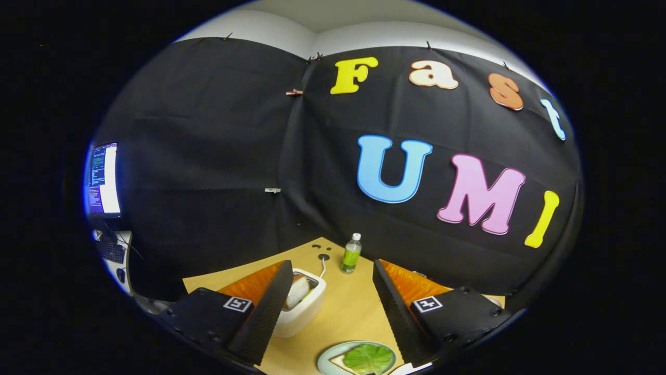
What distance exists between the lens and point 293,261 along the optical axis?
2.160 ft

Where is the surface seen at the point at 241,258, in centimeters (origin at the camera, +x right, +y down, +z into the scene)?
(-59.4, 45.1, 85.4)

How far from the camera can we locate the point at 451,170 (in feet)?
1.77

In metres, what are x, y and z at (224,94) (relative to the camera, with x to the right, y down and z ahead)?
(-0.584, -0.588, 0.575)

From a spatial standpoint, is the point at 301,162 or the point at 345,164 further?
the point at 301,162

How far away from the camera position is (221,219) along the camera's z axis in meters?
0.75

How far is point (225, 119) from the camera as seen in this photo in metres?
0.64

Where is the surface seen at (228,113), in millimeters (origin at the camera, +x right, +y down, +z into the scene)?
(-559, -474, 642)

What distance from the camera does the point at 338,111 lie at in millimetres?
800

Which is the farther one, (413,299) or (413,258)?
(413,258)

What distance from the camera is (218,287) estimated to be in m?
0.38

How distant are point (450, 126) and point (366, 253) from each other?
2.499 feet

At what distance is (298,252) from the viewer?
0.74 metres

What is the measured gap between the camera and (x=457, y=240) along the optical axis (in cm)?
53.9

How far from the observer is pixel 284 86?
837 mm

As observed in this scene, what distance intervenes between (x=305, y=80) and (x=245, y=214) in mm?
1069

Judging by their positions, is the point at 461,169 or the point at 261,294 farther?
the point at 461,169

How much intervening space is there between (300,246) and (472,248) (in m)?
0.79

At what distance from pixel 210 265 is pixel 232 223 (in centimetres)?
34.0

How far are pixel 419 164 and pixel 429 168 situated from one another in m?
0.04

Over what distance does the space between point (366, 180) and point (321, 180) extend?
0.26m

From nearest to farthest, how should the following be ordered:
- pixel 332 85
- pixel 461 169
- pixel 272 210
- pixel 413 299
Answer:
pixel 413 299
pixel 461 169
pixel 332 85
pixel 272 210

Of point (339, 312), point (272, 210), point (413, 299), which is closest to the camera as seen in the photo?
point (413, 299)
